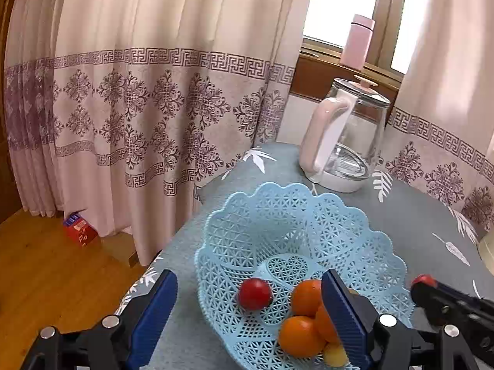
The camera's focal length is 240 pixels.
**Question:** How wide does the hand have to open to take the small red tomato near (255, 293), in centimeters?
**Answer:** 3.0

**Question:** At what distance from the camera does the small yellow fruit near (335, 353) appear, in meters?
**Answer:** 0.155

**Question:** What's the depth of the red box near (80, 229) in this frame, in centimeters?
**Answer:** 99.7

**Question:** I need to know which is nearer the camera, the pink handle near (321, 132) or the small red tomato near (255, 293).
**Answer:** small red tomato

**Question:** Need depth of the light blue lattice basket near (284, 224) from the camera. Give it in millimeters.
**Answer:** 271

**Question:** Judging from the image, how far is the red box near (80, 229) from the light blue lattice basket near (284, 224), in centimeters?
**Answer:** 115.1

